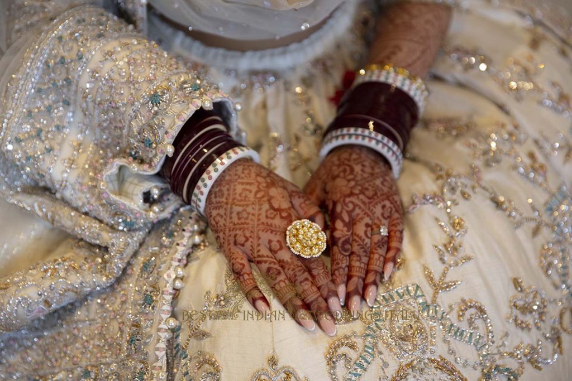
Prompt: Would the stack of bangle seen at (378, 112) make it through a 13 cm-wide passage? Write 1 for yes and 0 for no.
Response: 1

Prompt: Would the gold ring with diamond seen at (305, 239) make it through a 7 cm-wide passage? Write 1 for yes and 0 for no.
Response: 1

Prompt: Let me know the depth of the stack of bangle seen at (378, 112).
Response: 72.2 cm or so.

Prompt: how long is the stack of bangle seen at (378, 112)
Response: About 10.3 cm, I think.

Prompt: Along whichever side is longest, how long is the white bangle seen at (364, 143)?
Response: Roughly 6.7 cm at its longest.

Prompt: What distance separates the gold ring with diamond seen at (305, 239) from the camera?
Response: 65.0 cm, roughly.

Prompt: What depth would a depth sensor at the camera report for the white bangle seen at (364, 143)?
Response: Close to 71.0 cm.

